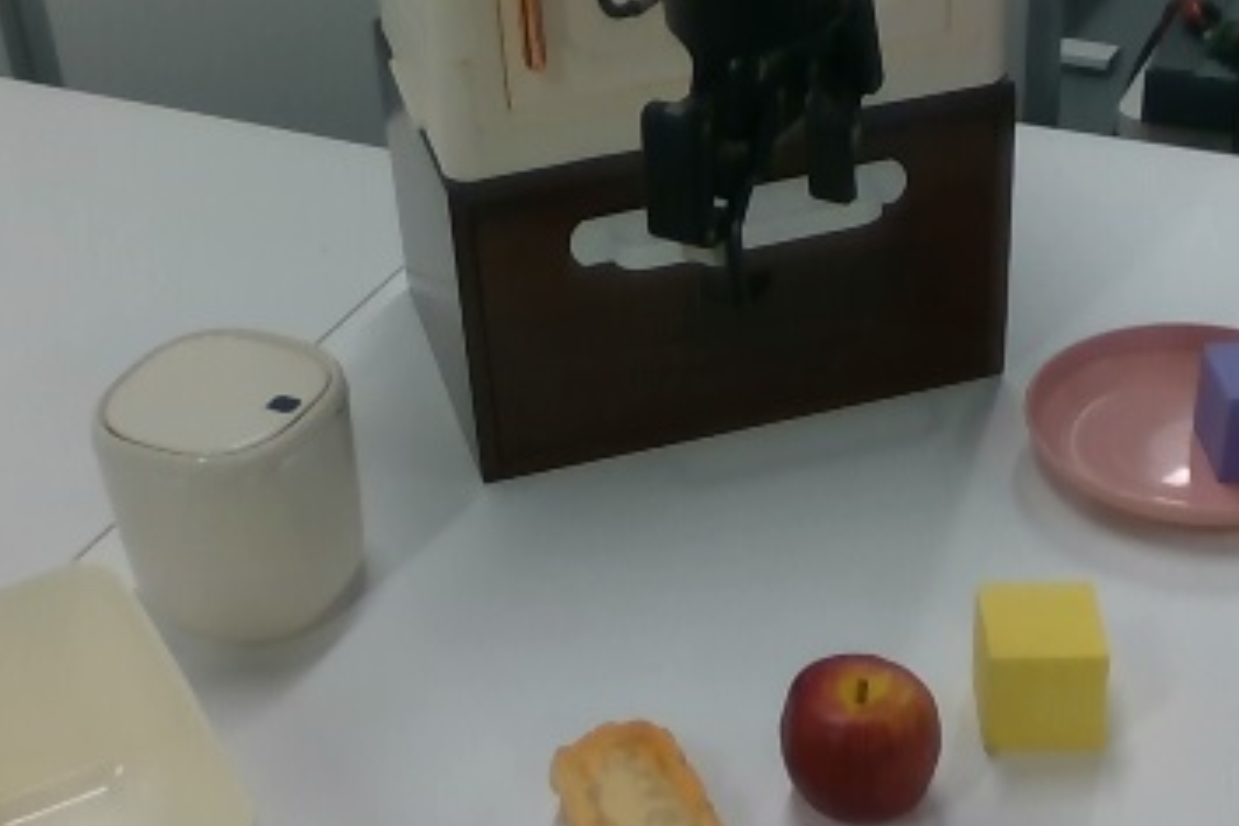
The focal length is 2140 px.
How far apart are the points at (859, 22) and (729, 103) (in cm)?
9.9
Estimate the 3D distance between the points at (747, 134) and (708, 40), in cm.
4.8
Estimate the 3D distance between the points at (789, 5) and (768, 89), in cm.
4.6
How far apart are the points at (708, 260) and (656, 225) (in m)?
0.033
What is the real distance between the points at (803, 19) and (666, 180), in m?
0.083
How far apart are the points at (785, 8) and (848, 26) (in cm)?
10.0
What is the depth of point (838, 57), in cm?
95.3
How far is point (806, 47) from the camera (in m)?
0.886
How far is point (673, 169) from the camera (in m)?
0.850
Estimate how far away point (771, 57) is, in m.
0.870
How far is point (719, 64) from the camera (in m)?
0.851
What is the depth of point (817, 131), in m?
0.949
